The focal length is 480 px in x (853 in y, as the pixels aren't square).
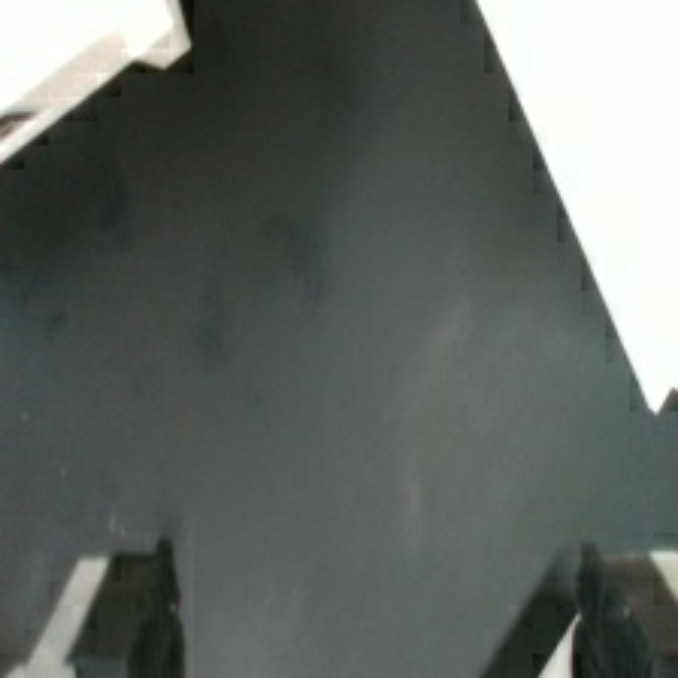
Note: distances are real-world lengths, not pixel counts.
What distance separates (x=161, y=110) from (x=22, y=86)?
3.2 cm

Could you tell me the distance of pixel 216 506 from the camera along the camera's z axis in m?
0.14

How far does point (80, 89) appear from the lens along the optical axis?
0.12 metres

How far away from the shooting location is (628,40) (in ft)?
0.49

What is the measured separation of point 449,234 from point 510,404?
0.04 metres

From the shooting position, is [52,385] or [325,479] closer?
[52,385]

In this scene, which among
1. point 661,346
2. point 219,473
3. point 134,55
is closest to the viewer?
point 134,55

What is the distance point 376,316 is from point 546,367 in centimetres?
6.1

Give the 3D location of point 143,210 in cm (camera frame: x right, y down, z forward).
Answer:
(-5.3, -1.8, 12.6)

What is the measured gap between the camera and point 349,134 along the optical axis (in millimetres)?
136

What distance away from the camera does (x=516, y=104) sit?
5.74 inches

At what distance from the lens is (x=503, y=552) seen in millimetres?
169

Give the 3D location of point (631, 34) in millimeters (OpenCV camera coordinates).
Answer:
(90, -52, 149)

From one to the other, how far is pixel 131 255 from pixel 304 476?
6.1 centimetres

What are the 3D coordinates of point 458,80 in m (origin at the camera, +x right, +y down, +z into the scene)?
(0.034, -0.042, 0.141)

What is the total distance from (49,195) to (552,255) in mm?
146

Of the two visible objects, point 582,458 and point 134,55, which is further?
point 582,458

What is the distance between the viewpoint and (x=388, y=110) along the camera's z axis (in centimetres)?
13.7

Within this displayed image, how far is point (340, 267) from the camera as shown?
141 mm

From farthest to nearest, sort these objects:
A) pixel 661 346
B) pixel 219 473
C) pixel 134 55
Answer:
pixel 661 346
pixel 219 473
pixel 134 55

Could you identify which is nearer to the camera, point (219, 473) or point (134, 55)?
point (134, 55)

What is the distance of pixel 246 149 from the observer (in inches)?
5.12

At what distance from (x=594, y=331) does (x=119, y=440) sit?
152 millimetres
